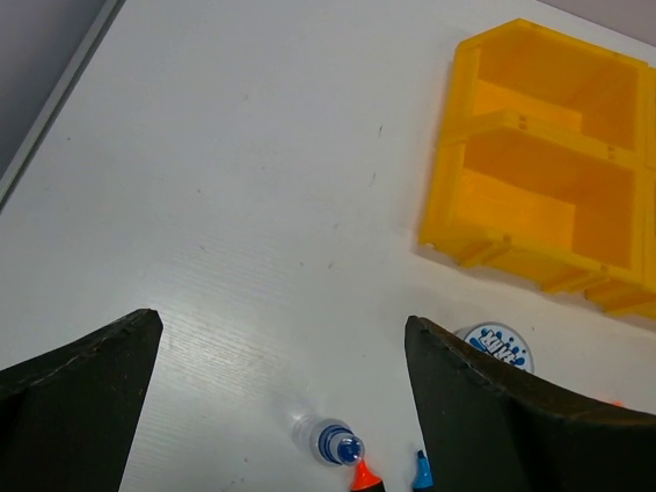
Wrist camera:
Prompt: Where is the small bottle at x=333, y=442 left-right relative to the gripper fingers, and how far? In centimetres, please. Just the number. Use signs: + is right.
Response: 2.7

Prompt: Left/right offset of the orange-capped highlighter at x=365, y=477 with respect to the end effector? In centimetres, please. Just the number. Count right as positive.
Response: 6.1

Prompt: What's the approach distance from the fingertips to the small bottle at x=333, y=442? In centimetres, please. Just the number.
Response: 1.2

Prompt: If we only count the gripper's forward direction, how far is the orange-capped highlighter at x=365, y=477 from the fingertips? In centimetres, please. Just the number.
Response: 2.4

